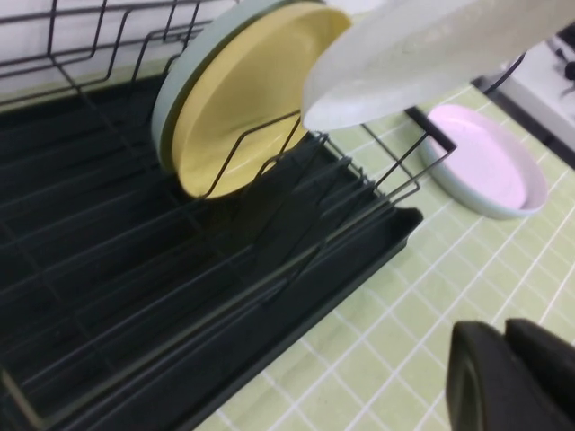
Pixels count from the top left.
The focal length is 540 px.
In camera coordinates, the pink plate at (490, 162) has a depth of 70.1 cm.
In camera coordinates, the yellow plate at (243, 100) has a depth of 39.6 cm.
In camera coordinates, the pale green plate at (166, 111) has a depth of 36.4 cm.
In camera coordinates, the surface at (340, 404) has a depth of 40.6 cm.
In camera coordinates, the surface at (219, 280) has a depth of 42.0 cm.
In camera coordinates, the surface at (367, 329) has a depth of 46.3 cm.
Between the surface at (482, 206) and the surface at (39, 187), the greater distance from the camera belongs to the surface at (482, 206).
